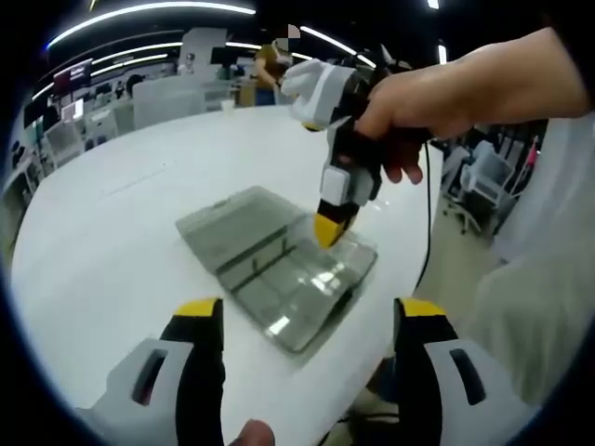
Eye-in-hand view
(1) How far is the spot at pixel (203, 160) from where the picture was taken? Give it in m. Answer in a sentence.
Solution: It's 0.457 m away.
(2) Estimate the true distance between the spot at pixel (445, 294) and the spot at pixel (325, 356). Give it in m. Answer in a sentence.
Solution: I'd say 1.414 m.
(3) What is the distance between the spot at pixel (201, 294) and the spot at pixel (346, 282), measured point to point? Give it in m. Tell me briefly.
Solution: About 0.190 m, straight-line.
(4) Kindly provide the distance between the spot at pixel (203, 160) and the spot at pixel (203, 68). Give it in m. Tell me briefly.
Solution: Just about 3.595 m.
(5) I'd like the distance from the camera to the spot at pixel (445, 294). Give it in m. Answer in a sentence.
Solution: It's about 1.087 m away.
(6) the spot at pixel (163, 291) further than 0.09 m from cam
Reply YES or NO.
Solution: YES
(7) I'd like to know which is nearer the camera: the spot at pixel (325, 356) or the spot at pixel (346, 282). Answer in a sentence.
Solution: The closer one is the spot at pixel (325, 356).
(8) What's the depth of the spot at pixel (203, 68) in this frame? Give it in m. Answer in a sentence.
Solution: It's about 2.454 m away.
